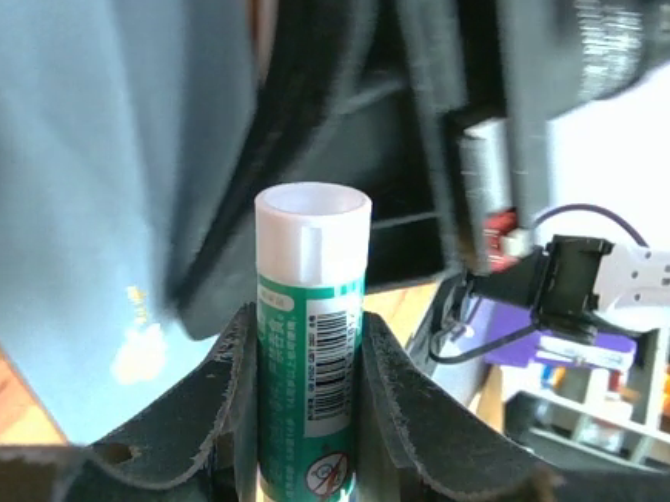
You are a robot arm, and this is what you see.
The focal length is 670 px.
straight-line distance point (x=54, y=199) to point (x=639, y=413) (centimetres): 496.2
range to point (x=330, y=165) (centimetres): 17.0
camera depth of point (x=54, y=199) (centimetres): 14.3
